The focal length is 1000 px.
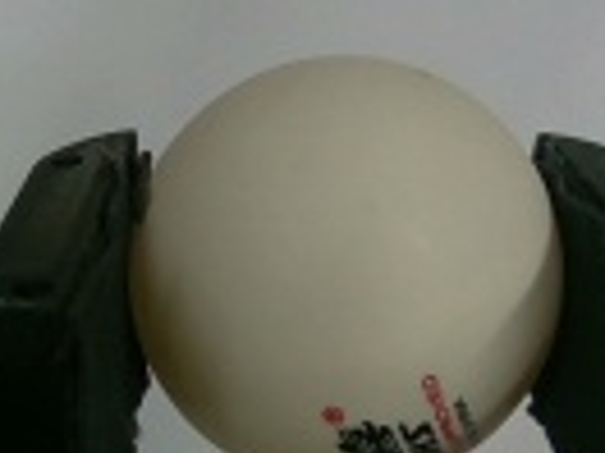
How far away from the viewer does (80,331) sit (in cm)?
7.6

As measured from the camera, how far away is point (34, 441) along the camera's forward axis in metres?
0.076

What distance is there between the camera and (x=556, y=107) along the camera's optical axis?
26.7cm

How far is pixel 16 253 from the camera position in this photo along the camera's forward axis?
8.1 cm

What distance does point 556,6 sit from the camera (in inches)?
10.80

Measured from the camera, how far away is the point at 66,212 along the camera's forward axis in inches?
3.45

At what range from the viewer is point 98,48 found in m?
0.263

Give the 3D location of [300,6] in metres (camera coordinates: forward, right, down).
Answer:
(0.270, -0.001, -0.060)

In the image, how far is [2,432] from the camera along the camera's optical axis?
0.076m

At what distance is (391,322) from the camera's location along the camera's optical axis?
0.270 ft
